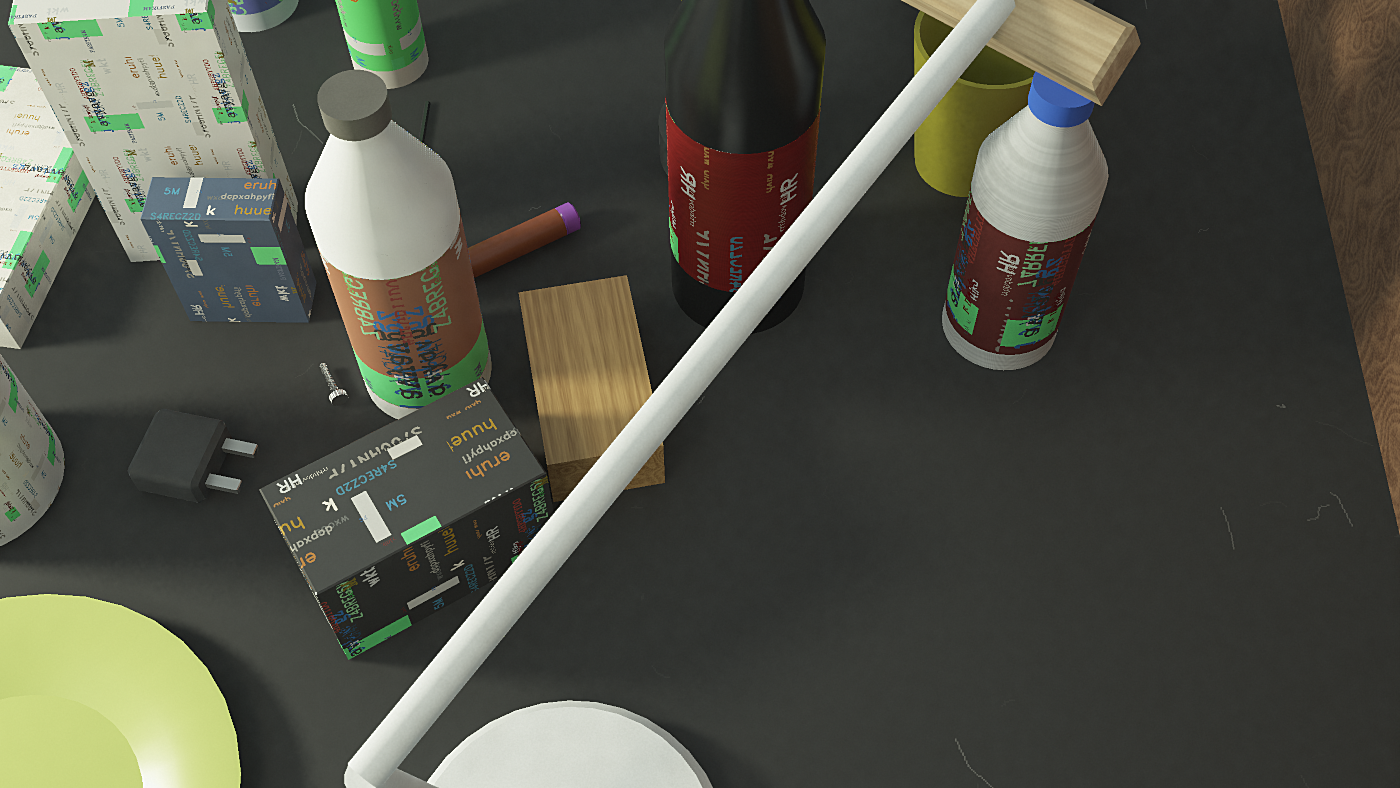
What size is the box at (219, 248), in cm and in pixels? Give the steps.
Real size ≈ 7.6 cm
Edges: (155, 248), (304, 250)
Size in pixels = sqrt((304 - 155)^2 + (250 - 248)^2) = 149 px
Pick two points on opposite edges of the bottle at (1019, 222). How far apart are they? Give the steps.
Real size ≈ 6.3 cm
Edges: (966, 204), (1086, 245)
Size in pixels = sqrt((1086 - 966)^2 + (245 - 204)^2) = 127 px
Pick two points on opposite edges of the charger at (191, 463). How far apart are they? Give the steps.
Real size ≈ 4.5 cm
Edges: (184, 499), (202, 416)
Size in pixels = sqrt((202 - 184)^2 + (499 - 416)^2) = 85 px
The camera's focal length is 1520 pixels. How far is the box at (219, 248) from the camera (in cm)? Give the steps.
Depth = focal length * real size / size in pixels = 1520 * 7.6 / 149 = 77.5 cm
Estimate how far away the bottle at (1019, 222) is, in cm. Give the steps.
Depth = focal length * real size / size in pixels = 1520 * 6.3 / 127 = 75.4 cm
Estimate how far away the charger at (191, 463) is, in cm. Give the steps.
Depth = focal length * real size / size in pixels = 1520 * 4.5 / 85 = 80.5 cm
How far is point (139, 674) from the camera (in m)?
0.73
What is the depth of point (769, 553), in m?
0.78
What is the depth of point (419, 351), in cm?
76.3
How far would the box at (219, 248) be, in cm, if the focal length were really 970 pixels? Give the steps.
Depth = focal length * real size / size in pixels = 970 * 7.6 / 149 = 49.5 cm
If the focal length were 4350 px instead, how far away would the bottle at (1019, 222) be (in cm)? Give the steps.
Depth = focal length * real size / size in pixels = 4350 * 6.3 / 127 = 215.8 cm
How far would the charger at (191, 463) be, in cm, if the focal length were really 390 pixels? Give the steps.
Depth = focal length * real size / size in pixels = 390 * 4.5 / 85 = 20.6 cm
